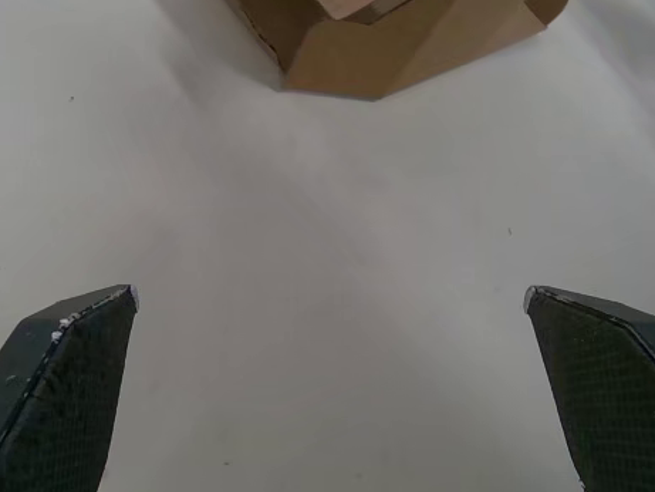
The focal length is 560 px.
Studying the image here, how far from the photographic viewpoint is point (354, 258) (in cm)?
18.5

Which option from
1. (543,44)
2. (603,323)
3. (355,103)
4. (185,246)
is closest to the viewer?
(603,323)

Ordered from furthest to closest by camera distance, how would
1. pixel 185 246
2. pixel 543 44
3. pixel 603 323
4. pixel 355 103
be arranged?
pixel 543 44, pixel 355 103, pixel 185 246, pixel 603 323

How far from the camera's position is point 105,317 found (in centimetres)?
8.1

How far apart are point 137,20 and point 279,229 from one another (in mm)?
92

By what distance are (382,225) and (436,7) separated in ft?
0.244

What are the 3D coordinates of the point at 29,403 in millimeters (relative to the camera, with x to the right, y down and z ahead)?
(-33, 17, 59)

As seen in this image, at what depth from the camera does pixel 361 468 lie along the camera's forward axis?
149 mm

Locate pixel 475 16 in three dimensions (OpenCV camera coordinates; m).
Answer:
(0.055, -0.086, 0.217)

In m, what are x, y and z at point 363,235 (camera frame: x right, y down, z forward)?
(0.012, -0.004, 0.191)

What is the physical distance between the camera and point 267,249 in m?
0.171

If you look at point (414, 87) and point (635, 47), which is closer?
point (414, 87)

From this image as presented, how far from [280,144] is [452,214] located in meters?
0.070

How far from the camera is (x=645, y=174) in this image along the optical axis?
289 millimetres

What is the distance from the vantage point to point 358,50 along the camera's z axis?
19.3 centimetres

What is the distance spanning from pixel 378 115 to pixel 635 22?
24.0 cm

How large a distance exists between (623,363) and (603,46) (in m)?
0.313

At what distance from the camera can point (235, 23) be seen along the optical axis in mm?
215

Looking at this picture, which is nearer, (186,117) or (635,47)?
(186,117)

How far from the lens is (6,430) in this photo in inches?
2.18

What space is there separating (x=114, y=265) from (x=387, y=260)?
8.9 centimetres

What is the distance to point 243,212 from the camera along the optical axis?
17.4 cm

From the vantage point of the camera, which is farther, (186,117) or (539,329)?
(186,117)
